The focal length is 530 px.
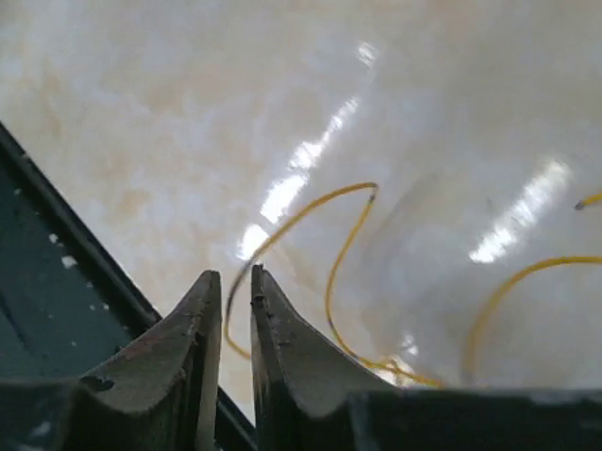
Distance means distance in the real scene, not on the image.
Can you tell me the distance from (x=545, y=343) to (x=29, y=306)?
258mm

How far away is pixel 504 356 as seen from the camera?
17.3 cm

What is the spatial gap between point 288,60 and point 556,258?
11.9 centimetres

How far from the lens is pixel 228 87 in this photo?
0.739ft

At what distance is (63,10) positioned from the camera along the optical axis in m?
0.28

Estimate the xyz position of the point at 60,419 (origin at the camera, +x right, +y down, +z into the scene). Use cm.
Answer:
(-1.5, 1.2, 3.2)

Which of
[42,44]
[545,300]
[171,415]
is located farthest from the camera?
[42,44]

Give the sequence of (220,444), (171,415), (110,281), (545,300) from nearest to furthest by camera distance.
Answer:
(171,415) → (545,300) → (220,444) → (110,281)

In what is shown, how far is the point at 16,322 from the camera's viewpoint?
0.29 meters

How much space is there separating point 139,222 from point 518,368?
0.564ft

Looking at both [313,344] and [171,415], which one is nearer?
[171,415]

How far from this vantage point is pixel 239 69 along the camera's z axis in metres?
0.22

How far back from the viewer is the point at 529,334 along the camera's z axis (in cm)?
16.9

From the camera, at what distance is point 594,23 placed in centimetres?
16.0

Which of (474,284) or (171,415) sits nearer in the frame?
(171,415)

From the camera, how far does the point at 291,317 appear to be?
0.11 metres

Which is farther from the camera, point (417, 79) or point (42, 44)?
point (42, 44)

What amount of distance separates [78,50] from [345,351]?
8.28 inches

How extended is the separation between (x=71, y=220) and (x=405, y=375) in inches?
7.60

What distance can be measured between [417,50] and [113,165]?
6.19 inches

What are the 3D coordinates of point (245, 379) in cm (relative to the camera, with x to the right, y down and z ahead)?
(-2.3, 6.4, 22.2)

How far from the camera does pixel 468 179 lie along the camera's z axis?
17.8cm

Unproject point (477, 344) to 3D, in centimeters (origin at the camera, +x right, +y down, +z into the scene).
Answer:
(5.6, 3.8, 17.7)
